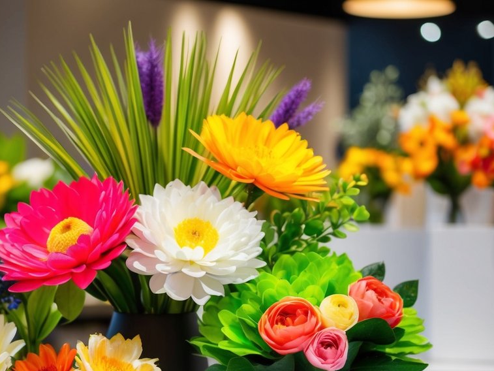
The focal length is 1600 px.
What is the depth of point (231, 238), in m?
1.66
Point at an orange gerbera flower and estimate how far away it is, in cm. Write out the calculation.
Pixel: (262, 156)
Edges: (191, 130), (327, 188)
Size in the image = √((327 - 191)² + (188 - 130)²) = 148 px
Actual size ≈ 15.8 cm
Depth = focal length · actual size / size in the image = 1600 · 15.8 / 148 = 170.8 cm
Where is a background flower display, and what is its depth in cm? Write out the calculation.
Pixel: (447, 127)
Edges: (449, 221), (463, 64)
Size in the image = √((463 - 449)² + (221 - 64)²) = 158 px
Actual size ≈ 37.9 cm
Depth = focal length · actual size / size in the image = 1600 · 37.9 / 158 = 383.8 cm
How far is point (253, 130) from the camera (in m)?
1.71
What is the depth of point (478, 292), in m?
3.30
